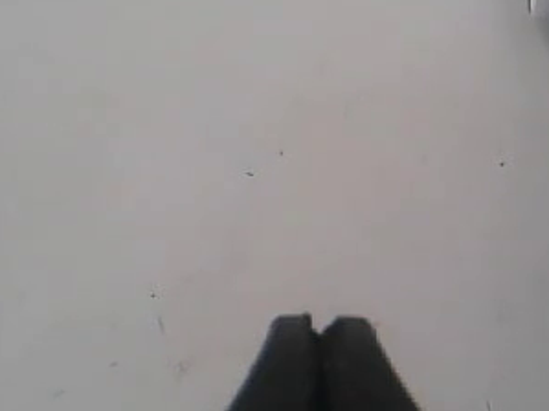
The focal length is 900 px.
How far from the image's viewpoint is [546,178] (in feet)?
0.967

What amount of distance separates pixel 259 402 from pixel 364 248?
0.187 metres

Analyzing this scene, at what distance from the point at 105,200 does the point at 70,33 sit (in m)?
0.102

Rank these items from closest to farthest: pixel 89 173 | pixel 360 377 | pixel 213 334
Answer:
pixel 360 377, pixel 213 334, pixel 89 173

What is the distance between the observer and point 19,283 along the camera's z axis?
10.89 inches

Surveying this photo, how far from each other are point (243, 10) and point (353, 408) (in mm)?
302

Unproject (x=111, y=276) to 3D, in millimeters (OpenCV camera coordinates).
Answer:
(-49, 21, 277)

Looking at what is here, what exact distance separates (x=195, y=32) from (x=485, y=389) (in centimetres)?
19.4

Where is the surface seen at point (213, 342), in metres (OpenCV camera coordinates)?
(-0.017, 0.038, 0.257)

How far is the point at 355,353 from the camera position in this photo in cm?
10.6

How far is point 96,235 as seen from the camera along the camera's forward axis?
289 mm

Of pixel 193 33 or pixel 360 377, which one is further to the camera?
pixel 193 33

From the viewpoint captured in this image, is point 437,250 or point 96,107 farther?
point 96,107

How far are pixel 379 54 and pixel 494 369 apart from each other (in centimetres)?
14.8

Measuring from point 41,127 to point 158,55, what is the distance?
0.184ft

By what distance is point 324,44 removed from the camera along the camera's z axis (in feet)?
1.168

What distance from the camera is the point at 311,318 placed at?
259mm

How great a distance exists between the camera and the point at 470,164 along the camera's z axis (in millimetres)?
302

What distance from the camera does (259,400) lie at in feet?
0.309

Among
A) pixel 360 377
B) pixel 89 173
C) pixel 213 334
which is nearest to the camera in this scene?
pixel 360 377

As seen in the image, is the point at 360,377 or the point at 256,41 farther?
the point at 256,41

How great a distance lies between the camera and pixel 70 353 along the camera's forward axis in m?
0.258

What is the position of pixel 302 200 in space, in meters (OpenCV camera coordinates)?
(0.009, -0.002, 0.295)
